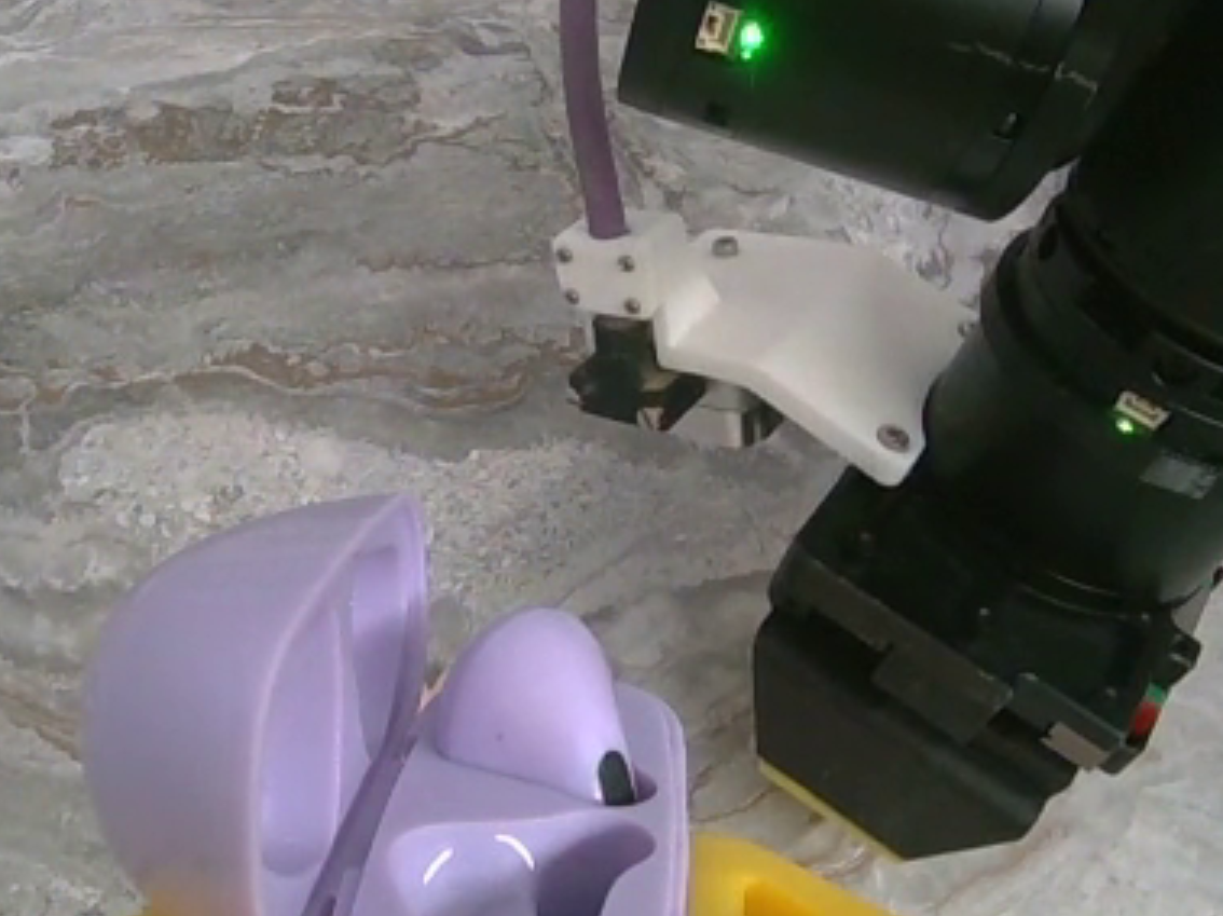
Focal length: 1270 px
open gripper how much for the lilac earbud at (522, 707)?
0.012 meters.
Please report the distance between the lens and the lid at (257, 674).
0.068 meters.
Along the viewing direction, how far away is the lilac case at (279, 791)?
0.072 meters.
